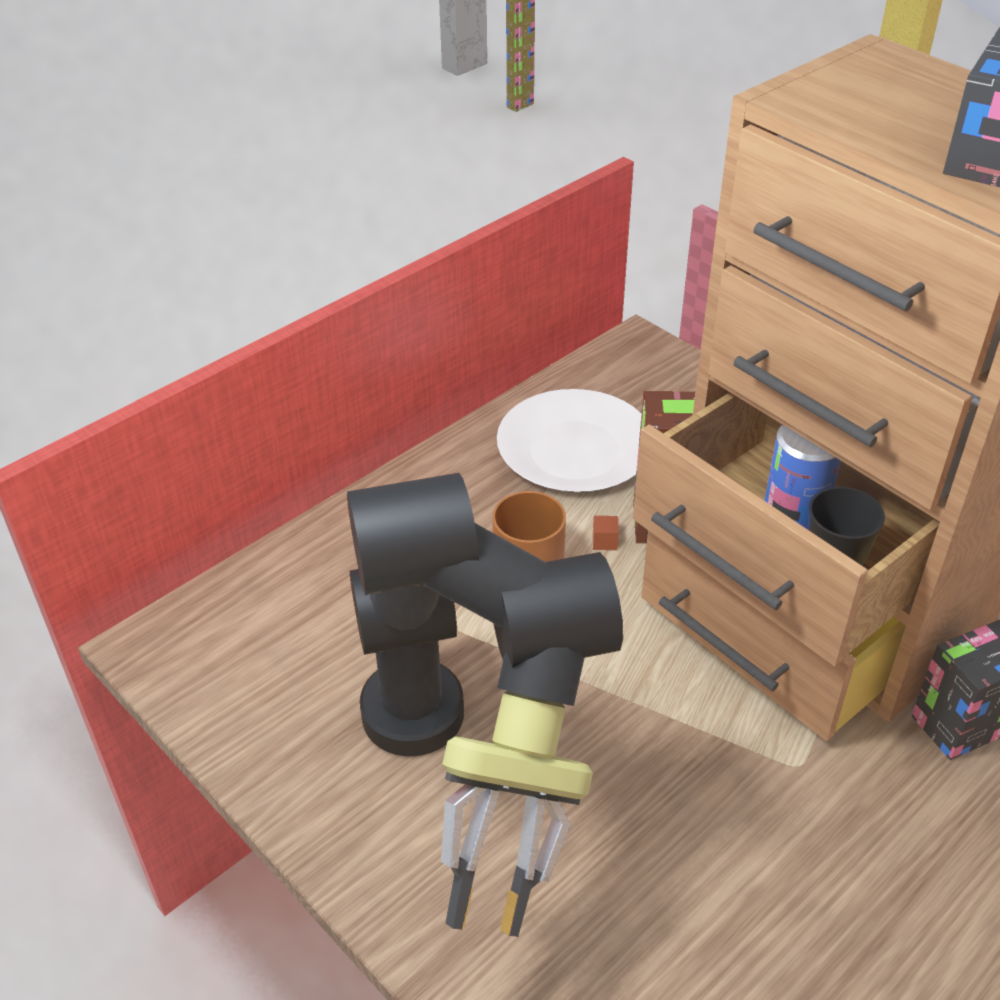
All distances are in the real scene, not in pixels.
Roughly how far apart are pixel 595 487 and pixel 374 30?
10.282 ft

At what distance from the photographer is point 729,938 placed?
1148mm

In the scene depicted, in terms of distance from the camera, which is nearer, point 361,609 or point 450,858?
point 450,858

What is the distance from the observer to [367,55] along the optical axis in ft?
13.35

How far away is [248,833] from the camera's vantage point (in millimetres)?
1233

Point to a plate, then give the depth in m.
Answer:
[571, 439], 1.656 m

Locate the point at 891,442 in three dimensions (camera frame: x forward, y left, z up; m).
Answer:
(1.117, -0.352, 0.052)

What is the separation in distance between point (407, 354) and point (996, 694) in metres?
0.81

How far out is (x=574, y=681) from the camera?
38.92 inches

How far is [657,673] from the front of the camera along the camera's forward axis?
1.37 metres

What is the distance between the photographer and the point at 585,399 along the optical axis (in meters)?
1.69

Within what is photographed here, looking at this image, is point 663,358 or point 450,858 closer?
point 450,858

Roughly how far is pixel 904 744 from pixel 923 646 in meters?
0.12

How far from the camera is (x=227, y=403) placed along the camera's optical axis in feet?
4.69

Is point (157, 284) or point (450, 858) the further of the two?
point (157, 284)

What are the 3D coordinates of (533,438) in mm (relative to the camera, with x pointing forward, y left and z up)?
(1657, -45, 82)

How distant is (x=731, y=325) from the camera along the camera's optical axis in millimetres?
1207

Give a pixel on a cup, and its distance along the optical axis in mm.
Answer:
(846, 520), 1250 mm

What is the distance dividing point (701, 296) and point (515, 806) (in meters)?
0.97
